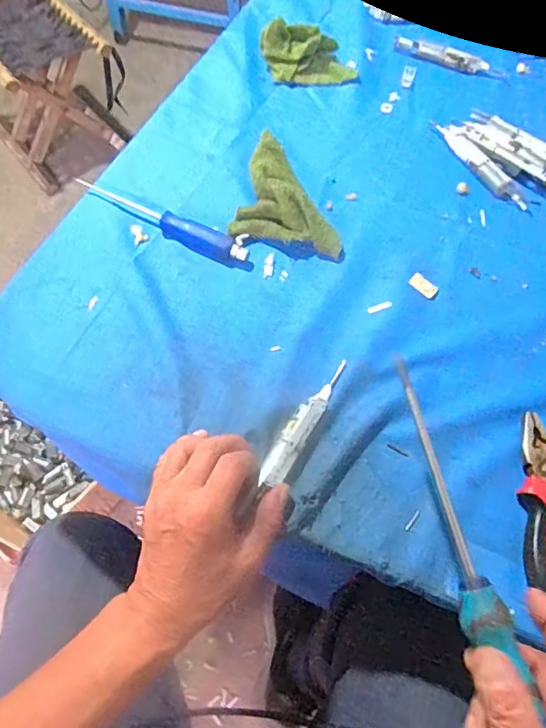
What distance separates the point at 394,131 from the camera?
0.59m

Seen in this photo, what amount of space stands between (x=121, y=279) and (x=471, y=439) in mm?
331

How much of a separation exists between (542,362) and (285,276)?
24.2 centimetres

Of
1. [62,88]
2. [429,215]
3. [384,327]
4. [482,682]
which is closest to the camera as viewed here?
[482,682]

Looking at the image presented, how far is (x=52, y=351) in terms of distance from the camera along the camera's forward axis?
1.409 feet

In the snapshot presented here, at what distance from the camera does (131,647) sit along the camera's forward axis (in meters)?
0.32

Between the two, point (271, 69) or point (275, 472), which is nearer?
point (275, 472)

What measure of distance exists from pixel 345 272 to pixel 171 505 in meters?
0.27

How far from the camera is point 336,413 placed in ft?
1.35

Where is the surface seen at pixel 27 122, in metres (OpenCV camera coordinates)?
(-0.665, -0.656, 1.390)

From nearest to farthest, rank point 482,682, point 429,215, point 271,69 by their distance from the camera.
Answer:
point 482,682 < point 429,215 < point 271,69

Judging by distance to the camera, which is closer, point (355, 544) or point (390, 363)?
point (355, 544)

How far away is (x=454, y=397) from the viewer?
426 mm

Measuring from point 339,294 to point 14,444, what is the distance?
2.630 feet

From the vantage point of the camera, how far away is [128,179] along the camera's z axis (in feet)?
1.71

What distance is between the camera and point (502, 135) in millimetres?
573

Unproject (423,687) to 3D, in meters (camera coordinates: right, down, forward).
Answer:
(0.124, 0.267, 0.424)

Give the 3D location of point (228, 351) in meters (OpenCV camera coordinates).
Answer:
(-0.038, -0.011, 0.441)

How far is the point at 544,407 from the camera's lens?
432 mm

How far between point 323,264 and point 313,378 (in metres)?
0.12

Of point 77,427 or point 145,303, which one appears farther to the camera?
point 145,303

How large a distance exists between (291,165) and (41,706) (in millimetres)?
502

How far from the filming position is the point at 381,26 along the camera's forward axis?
69.5 cm
